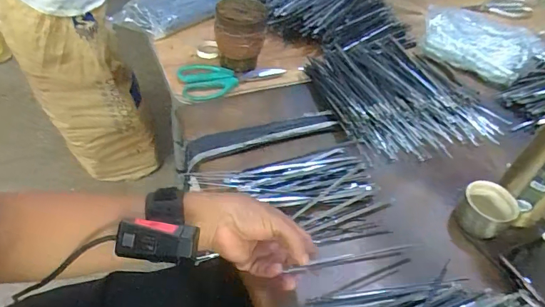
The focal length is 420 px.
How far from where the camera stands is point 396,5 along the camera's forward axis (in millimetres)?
940

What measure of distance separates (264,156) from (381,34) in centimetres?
40.5

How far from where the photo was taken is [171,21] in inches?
30.18

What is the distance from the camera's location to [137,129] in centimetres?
117.8

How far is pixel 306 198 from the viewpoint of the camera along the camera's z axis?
54.3 cm

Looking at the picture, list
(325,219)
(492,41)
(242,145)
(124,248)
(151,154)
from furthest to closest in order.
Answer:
(151,154), (492,41), (242,145), (325,219), (124,248)

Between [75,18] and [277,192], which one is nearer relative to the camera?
[277,192]

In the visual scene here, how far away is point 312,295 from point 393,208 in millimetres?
173

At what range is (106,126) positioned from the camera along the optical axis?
112.2cm

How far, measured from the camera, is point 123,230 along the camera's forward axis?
0.36 m

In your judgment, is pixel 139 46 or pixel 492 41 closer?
pixel 492 41

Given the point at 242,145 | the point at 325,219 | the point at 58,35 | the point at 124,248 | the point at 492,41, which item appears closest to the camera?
the point at 124,248

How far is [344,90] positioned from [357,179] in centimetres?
17.0

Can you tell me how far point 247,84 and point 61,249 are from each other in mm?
436

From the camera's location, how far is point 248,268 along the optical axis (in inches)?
16.55

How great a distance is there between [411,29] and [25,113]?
1.38 m

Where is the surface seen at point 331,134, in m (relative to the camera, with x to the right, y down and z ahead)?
(0.090, -0.029, 0.646)

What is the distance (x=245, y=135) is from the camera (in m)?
0.61

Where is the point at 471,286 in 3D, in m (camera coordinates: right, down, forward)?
(0.218, 0.146, 0.466)

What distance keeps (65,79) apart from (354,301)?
854 mm

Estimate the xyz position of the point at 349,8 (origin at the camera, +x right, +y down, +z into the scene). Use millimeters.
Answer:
(150, -285, 833)

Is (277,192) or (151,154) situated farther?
(151,154)

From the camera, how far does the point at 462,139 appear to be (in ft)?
2.17
